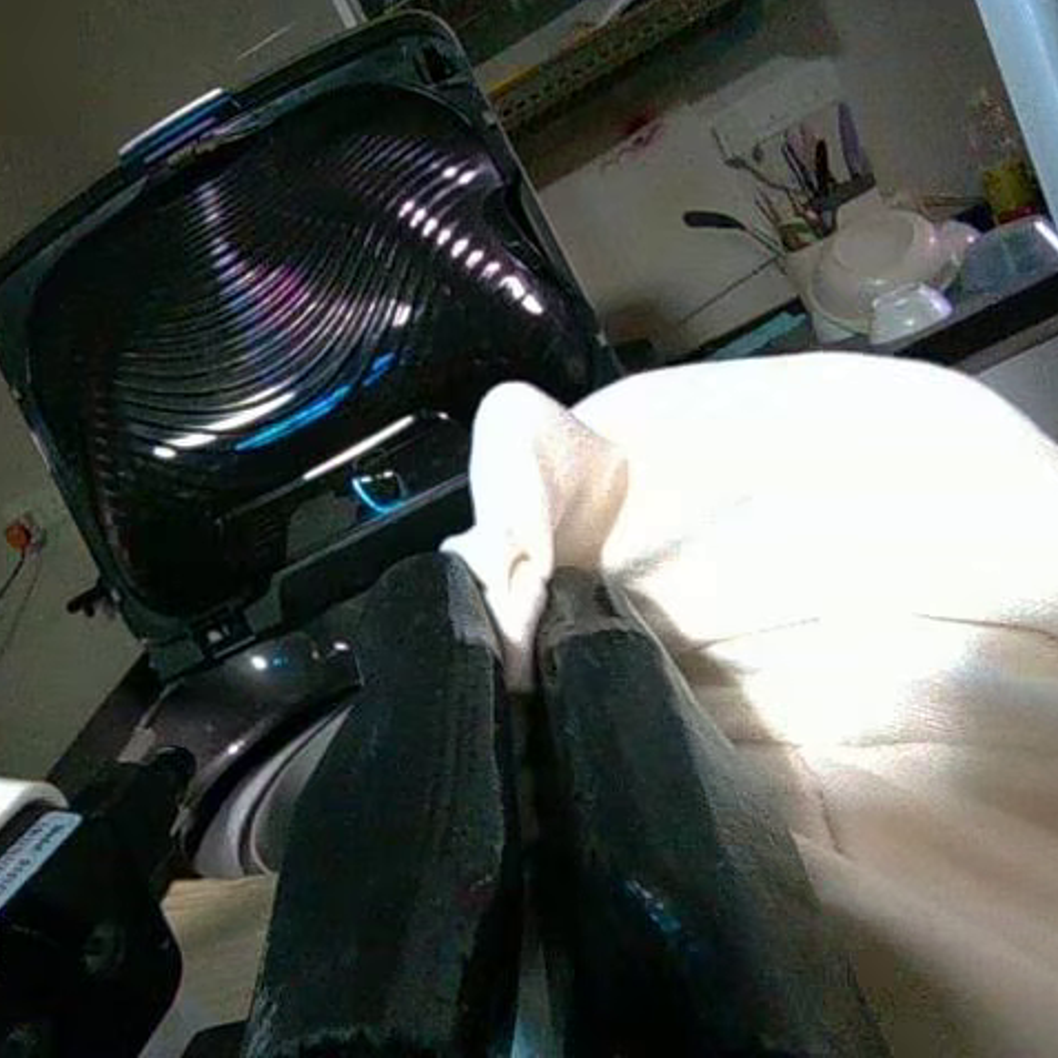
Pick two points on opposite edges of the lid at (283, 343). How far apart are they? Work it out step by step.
Physical size ≈ 44.6 cm
Edge pixels: (47, 458), (542, 218)
Apparent size = √((542 - 47)² + (458 - 218)²) = 550 px
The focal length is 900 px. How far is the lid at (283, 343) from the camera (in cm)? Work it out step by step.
Distance = focal length · physical size / apparent size = 900 · 44.6 / 550 = 73.0 cm
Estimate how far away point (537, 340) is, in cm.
67.5
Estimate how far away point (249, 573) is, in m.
0.74
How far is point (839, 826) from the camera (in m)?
0.09
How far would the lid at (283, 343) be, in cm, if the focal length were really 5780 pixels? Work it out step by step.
Distance = focal length · physical size / apparent size = 5780 · 44.6 / 550 = 468.7 cm
